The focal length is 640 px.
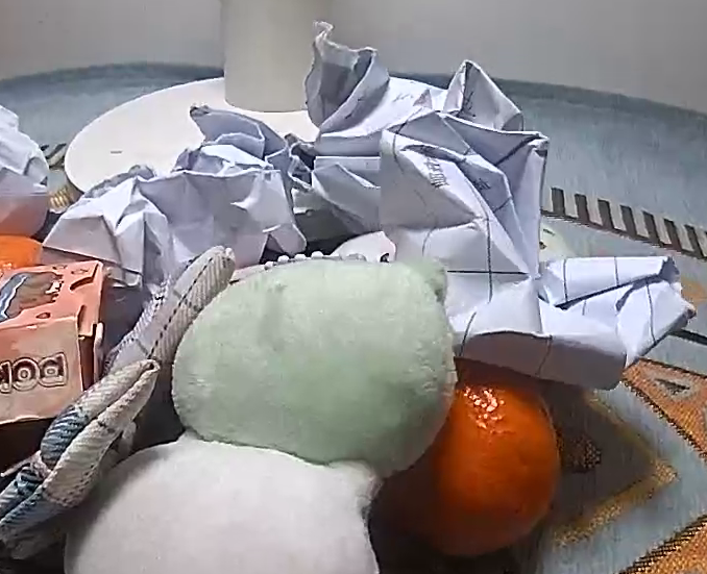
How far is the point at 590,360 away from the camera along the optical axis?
0.119 m

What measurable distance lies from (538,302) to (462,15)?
9.98 inches

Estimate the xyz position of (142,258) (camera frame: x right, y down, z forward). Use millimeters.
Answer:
(-50, -8, 150)

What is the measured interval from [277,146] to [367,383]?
0.343 feet

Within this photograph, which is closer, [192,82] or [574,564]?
[574,564]

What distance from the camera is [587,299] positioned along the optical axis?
131mm

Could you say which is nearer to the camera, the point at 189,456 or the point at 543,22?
the point at 189,456

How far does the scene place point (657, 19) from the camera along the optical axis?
0.976ft

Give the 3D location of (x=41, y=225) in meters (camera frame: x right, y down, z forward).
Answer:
(-0.098, -0.025, 0.190)

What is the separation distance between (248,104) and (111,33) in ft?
0.457

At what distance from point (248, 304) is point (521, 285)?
0.051m

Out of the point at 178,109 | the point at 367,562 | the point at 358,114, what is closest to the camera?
the point at 367,562

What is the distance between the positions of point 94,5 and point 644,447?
36.5 cm

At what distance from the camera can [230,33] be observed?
274 millimetres

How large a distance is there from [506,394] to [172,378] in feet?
0.201

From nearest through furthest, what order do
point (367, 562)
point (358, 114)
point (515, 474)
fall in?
point (367, 562)
point (515, 474)
point (358, 114)

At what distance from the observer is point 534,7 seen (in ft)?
1.021

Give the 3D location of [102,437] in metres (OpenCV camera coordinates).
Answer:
(-0.035, 0.020, 0.084)

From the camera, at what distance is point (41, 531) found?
0.084 metres

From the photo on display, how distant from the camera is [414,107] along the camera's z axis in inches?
6.96

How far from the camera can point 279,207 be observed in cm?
16.4

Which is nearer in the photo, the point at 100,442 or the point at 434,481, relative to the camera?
the point at 100,442

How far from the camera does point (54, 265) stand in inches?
5.64
